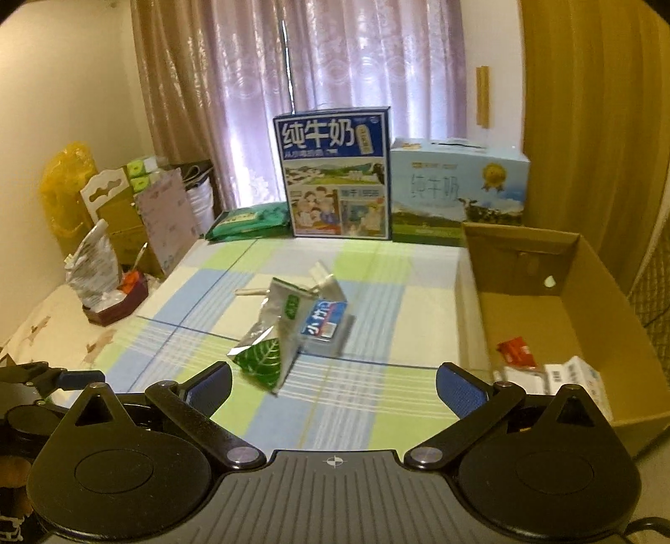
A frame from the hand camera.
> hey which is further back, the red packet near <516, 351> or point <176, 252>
point <176, 252>
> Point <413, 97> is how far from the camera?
120.8 centimeters
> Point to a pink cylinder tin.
I can't spot any pink cylinder tin.
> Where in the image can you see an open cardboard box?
<578, 301>
